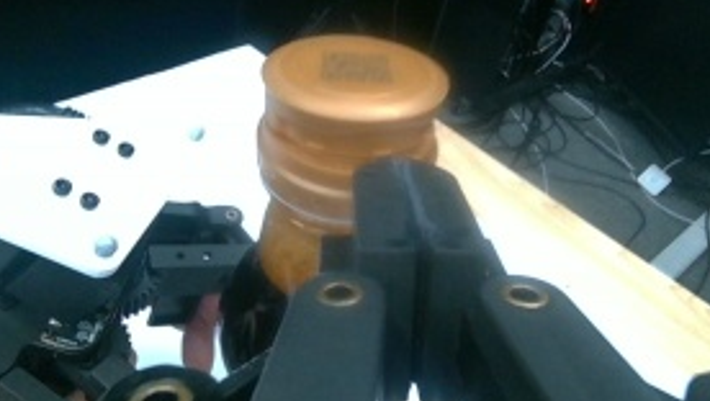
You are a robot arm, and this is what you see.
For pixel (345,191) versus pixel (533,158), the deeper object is pixel (533,158).
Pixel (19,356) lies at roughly 14.8 cm from the camera.
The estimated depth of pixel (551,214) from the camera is 48.8 cm.
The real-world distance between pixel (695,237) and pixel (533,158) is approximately 46.7 cm.
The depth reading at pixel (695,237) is 146.6 cm.
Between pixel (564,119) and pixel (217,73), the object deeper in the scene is pixel (564,119).
